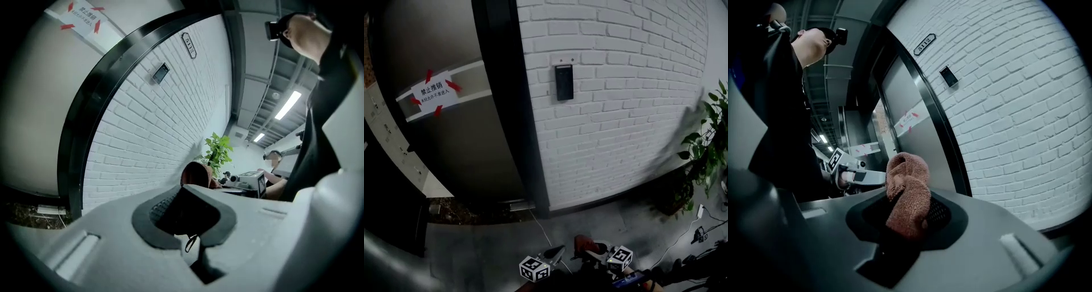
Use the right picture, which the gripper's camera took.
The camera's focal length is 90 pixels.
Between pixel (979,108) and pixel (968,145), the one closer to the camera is pixel (979,108).
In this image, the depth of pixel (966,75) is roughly 397 millimetres.
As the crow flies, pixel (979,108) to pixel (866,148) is 2235 millimetres.
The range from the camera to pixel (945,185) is 853 millimetres.
